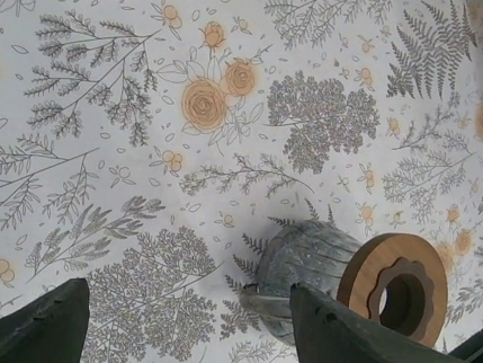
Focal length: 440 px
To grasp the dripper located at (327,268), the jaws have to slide right.
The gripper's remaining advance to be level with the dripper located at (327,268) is 0.10 metres.
